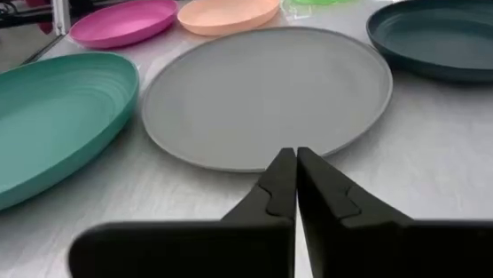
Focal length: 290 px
(1) Quick sanity check: is the grey plate at 274,88 closer than 10 cm to the end effector tips? Answer in JSON.
Solution: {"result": false}
(2) In image space from the wrist cam, does the gripper go up or down toward the black plate at 453,38? Answer in JSON.
Solution: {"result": "up"}
(3) On which side, left or right, of the fingers is the black plate at 453,38? Answer in JSON.
Solution: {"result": "right"}
(4) In gripper-forward terms, how far away is the green plate at 58,103 from the tips? Answer in cm. Answer in JSON.
Solution: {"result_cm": 25.3}
(5) If we only count the gripper's forward direction, how far is the black plate at 453,38 from the fingertips? Answer in cm. Answer in JSON.
Solution: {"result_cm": 27.6}
(6) How far do the fingertips need to slide left or right to match up with the green plate at 58,103? Answer in cm. Answer in JSON. Count left as positive.
Solution: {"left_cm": 27.5}
